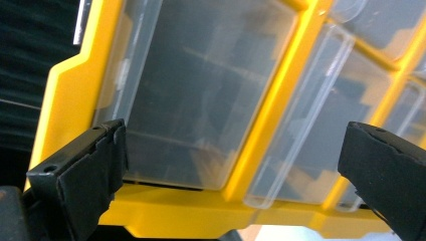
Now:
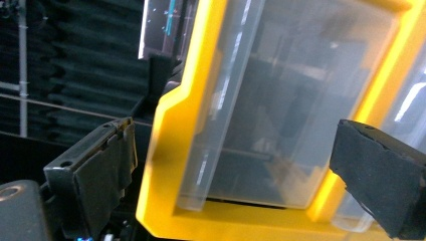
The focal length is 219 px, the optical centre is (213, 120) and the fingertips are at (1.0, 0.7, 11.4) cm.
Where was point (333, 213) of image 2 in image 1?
[244, 193]
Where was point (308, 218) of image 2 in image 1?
[223, 198]
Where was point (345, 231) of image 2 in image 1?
[253, 208]
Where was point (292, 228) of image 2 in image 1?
[206, 208]
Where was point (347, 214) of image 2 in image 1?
[256, 194]
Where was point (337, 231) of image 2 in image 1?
[247, 209]
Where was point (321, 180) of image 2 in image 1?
[235, 162]
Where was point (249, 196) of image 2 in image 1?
[166, 178]
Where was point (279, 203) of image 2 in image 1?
[196, 185]
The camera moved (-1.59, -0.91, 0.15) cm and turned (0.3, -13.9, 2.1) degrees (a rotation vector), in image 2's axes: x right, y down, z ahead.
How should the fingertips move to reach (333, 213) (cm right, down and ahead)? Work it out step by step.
Same point in image 1: (244, 193)
Lens distortion: small
Without the rotation = (244, 193) rotated by (-0.3, 13.9, -2.1) degrees = (304, 197)
Parallax in x = 304 − 333 = -29 px
Pixels from centre = 304 − 213 = 91 px
Depth = (focal length × move right − pixels from centre × move ahead) / parallax = (219 × (-1.59) − 91 × 0.15) / (-29) = (-348.21 − 13.65) / (-29) = -361.86 / (-29) = 12.5 cm
Right of the camera = (x − centre x) × depth / focal length = (333 − 213) × 12.5 / 219 = 6.8 cm
Down from the camera = (y − centre y) × depth / focal length = (213 − 120) × 12.5 / 219 = 5.3 cm
Offset = (right, down, depth) − fingertips = (6.8, 5.3, 12.5) − (1.0, 0.7, 11.4) = (5.8, 4.6, 1.1) cm
Between the fingers? no
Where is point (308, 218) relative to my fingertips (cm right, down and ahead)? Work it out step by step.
Same point in image 1: (223, 198)
Lens distortion: small
Without the rotation = (223, 198) rotated by (-0.3, 13.9, -2.1) degrees = (281, 201)
Parallax in x = 281 − 308 = -27 px
Pixels from centre = 281 − 213 = 68 px
Depth = (focal length × move right − pixels from centre × move ahead) / parallax = (219 × (-1.59) − 68 × 0.15) / (-27) = (-348.21 − 10.2) / (-27) = -358.41 / (-27) = 13.3 cm
Right of the camera = (x − centre x) × depth / focal length = (308 − 213) × 13.3 / 219 = 5.8 cm
Down from the camera = (y − centre y) × depth / focal length = (218 − 120) × 13.3 / 219 = 6.0 cm
Offset = (right, down, depth) − fingertips = (5.8, 6.0, 13.3) − (1.0, 0.7, 11.4) = (4.8, 5.3, 1.9) cm
Between the fingers? no
